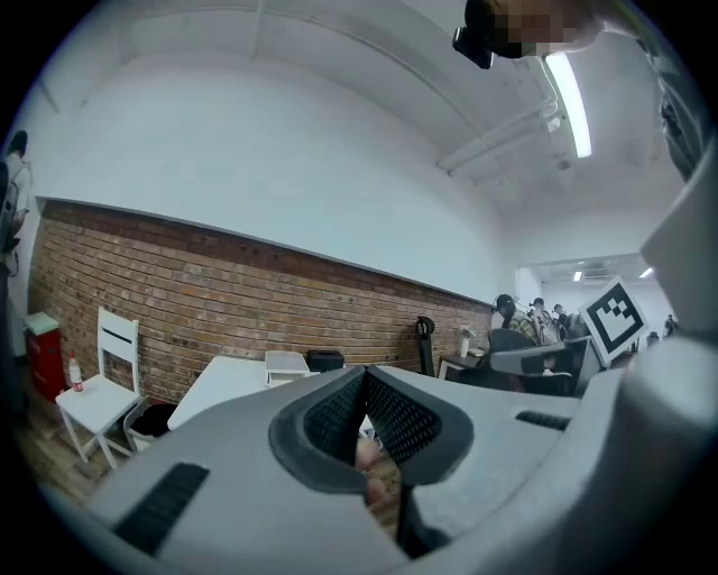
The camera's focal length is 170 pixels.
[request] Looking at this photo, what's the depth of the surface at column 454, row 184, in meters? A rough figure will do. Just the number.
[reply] 1.7
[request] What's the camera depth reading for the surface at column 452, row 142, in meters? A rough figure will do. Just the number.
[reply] 1.4
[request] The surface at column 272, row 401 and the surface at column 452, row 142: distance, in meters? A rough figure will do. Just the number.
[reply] 2.4
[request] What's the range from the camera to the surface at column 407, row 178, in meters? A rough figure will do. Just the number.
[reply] 1.3
